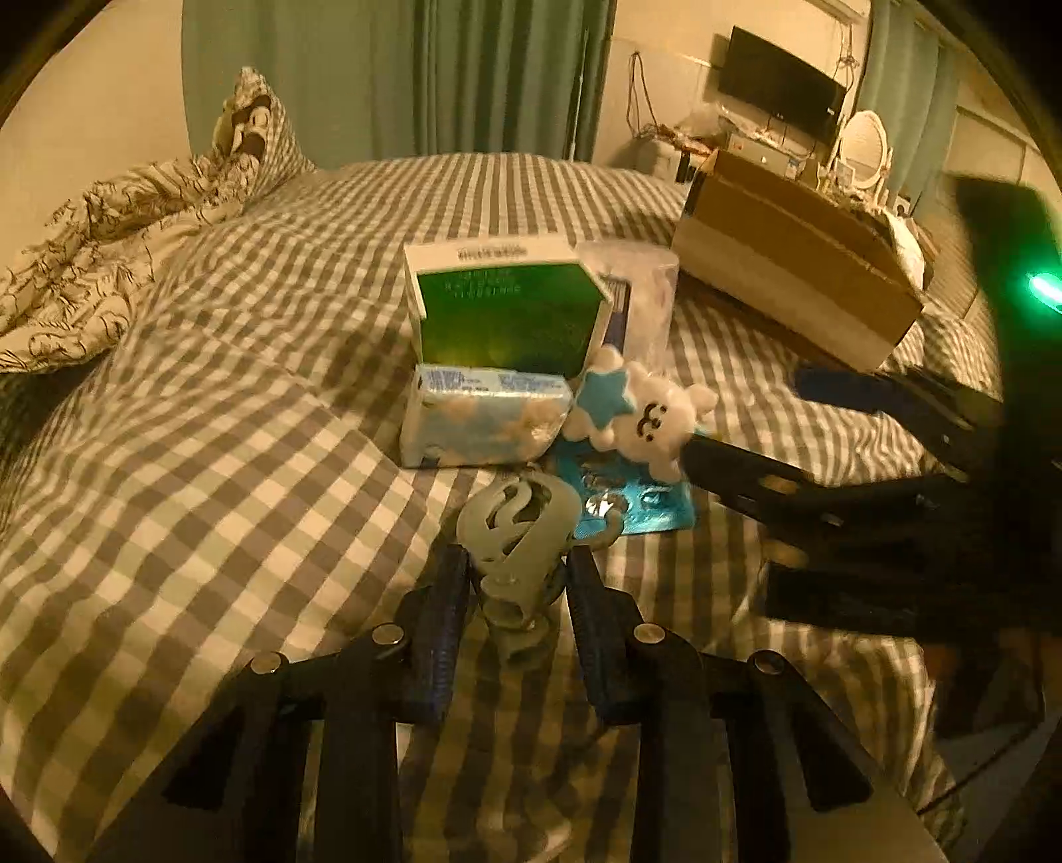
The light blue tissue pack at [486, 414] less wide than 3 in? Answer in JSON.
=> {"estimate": true}
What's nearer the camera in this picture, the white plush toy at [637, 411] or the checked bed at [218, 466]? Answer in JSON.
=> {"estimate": "checked bed"}
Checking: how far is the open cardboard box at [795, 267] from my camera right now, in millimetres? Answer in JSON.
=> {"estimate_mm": 231}
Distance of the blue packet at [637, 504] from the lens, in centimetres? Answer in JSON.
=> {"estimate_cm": 19.7}
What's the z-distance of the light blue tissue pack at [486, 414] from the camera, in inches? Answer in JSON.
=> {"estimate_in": 6.7}
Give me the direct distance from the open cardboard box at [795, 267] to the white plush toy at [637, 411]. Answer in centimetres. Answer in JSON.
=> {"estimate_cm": 20.1}
